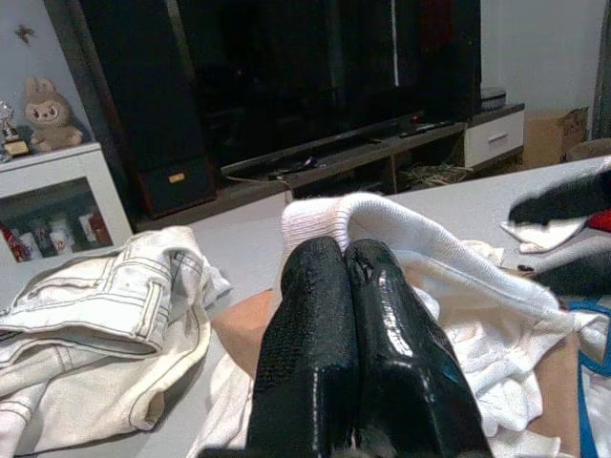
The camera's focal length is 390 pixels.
Estimate how far from the lens the spot at 200,443 is. Give it in cm.
=> 25.4 centimeters.
Of the spot at 47,431 and the spot at 460,327, is the latter farther from the camera? Reply YES or NO.
=> NO
I wonder if the spot at 68,243 is further away from the camera than the spot at 185,390. Reply YES or NO.
=> YES
Could you estimate how far the spot at 158,344 is from the camera? Give it in cm.
=> The depth is 33.1 centimeters.
